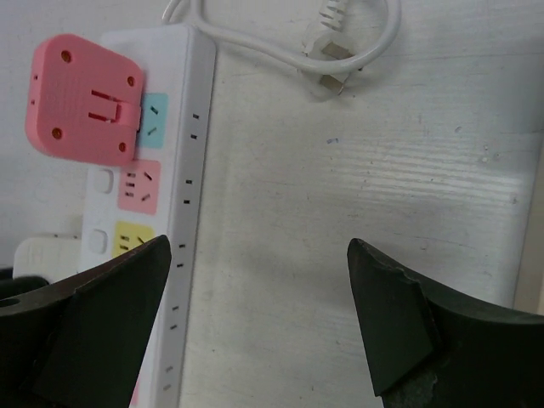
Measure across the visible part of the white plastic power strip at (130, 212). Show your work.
Physical size: about 8.1 cm
Endpoints: (85, 208), (197, 219)
Size in the image = sqrt((197 - 85)^2 + (219 - 208)^2) = 113 px
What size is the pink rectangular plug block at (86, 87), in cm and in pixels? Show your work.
Physical size: about 6.4 cm
Endpoints: (77, 160), (92, 43)
Size in the image = sqrt((92 - 77)^2 + (160 - 43)^2) = 118 px
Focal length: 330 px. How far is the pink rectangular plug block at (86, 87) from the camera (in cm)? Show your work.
Depth = focal length * physical size / size in the image = 330 * 6.4 / 118 = 17.9 cm
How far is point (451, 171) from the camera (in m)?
0.171
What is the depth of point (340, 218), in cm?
19.3
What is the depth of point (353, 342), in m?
0.191
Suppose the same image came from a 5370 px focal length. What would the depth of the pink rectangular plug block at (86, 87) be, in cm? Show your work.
Depth = focal length * physical size / size in the image = 5370 * 6.4 / 118 = 291.3 cm
